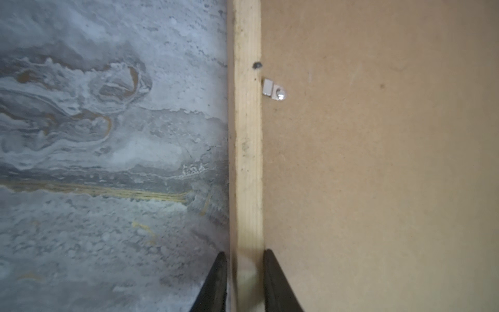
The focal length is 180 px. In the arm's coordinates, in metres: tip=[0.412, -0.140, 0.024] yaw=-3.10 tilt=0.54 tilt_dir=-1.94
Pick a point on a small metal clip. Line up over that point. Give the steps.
Small metal clip: at (273, 90)
Where the gripper would land: (242, 262)
Offset right in the picture ≈ 0.020 m
Offset up in the picture ≈ 0.090 m
Picture right, in the arm's axes = (cos(yaw), sin(yaw)) = (cos(-3.10), sin(-3.10)) = (-0.999, -0.042)
Picture up, in the arm's axes = (-sin(yaw), cos(yaw)) = (0.042, -0.999)
Move = offset right × picture right + offset up × picture up = 0.020 × (-0.999, -0.042) + 0.090 × (0.042, -0.999) = (-0.016, -0.091) m
New position = tip + move = (0.412, -0.140) + (-0.016, -0.091) = (0.396, -0.231) m
Distance to move = √((-0.016)² + (-0.091)²) = 0.092 m
Lined up before moving (within 0.02 m)? 0.092 ≥ 0.02, so no
